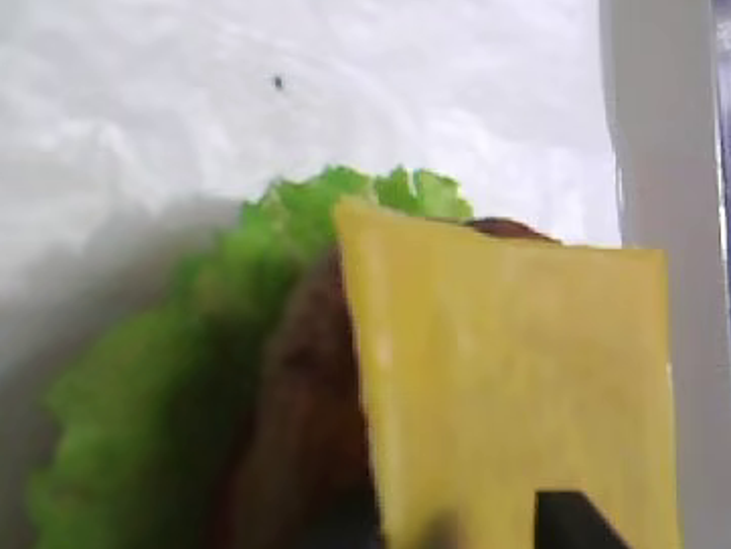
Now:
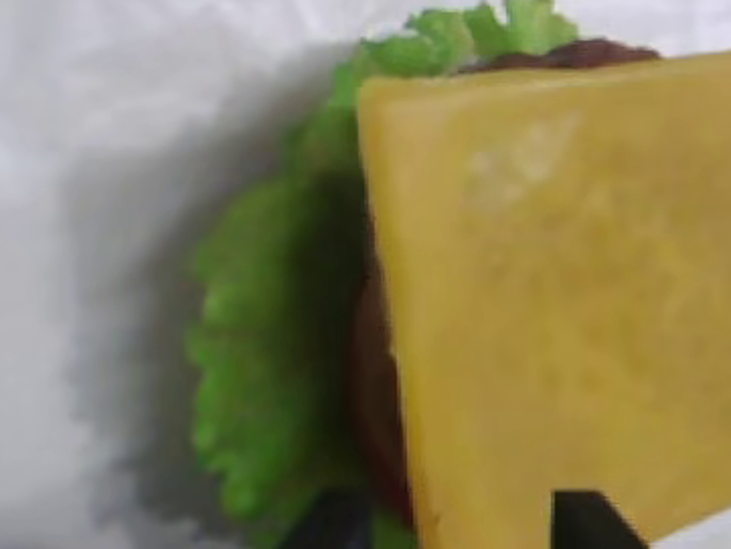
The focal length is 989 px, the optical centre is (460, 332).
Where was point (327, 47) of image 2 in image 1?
[220, 198]
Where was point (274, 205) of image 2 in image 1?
[159, 341]
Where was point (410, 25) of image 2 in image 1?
[324, 178]
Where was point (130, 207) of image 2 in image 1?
out of view
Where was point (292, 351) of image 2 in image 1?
[153, 521]
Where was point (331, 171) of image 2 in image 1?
[222, 316]
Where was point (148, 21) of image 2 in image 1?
[27, 132]
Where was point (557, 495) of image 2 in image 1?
on the gripper
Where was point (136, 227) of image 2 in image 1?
out of view
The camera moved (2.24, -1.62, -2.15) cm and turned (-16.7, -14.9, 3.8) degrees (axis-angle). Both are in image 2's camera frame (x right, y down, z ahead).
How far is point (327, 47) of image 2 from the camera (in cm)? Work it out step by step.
In image 1: (220, 198)
Lens distortion: small
Without the rotation = (220, 198) rotated by (16.7, 14.9, -3.8) degrees = (456, -100)
Parallax in y = -100 - 47 = -147 px
Pixels from centre = -100 - 332 = -432 px
Depth = (focal length * move down - pixels from centre * move ahead) / parallax = (989 * (-1.62) - (-432) * (-2.15)) / (-147) = (-1602.18 - 928.8) / (-147) = -2530.98 / (-147) = 17.2 cm
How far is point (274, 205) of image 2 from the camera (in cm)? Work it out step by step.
In image 1: (159, 341)
Lens distortion: small
Without the rotation = (159, 341) rotated by (16.7, 14.9, -3.8) degrees = (412, 62)
Parallax in y = 62 - 205 = -143 px
Pixels from centre = 62 - 332 = -270 px
Depth = (focal length * move down - pixels from centre * move ahead) / parallax = (989 * (-1.62) - (-270) * (-2.15)) / (-143) = (-1602.18 - 580.5) / (-143) = -2182.68 / (-143) = 15.3 cm
